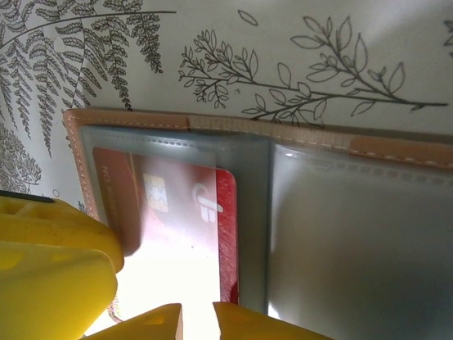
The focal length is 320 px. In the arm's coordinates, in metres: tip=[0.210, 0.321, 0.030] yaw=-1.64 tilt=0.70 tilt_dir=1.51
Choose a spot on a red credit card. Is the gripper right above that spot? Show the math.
Red credit card: at (170, 209)
Where the gripper would land: (215, 301)
Error right in the image ≈ -0.015 m
Error up in the image ≈ 0.028 m
Image right, in the arm's axes = (cos(yaw), sin(yaw)) = (cos(-1.64), sin(-1.64)) = (-0.069, -0.998)
Image up, in the arm's axes = (-sin(yaw), cos(yaw)) = (0.998, -0.069)
Move = error right × image right + error up × image up = -0.015 × (-0.069, -0.998) + 0.028 × (0.998, -0.069) = (0.029, 0.013) m
New position = tip + move = (0.210, 0.321) + (0.029, 0.013) = (0.239, 0.334) m
Distance to move = √(0.029² + 0.013²) = 0.032 m
Lined up (within 0.02 m)? 0.032 ≥ 0.02, so no
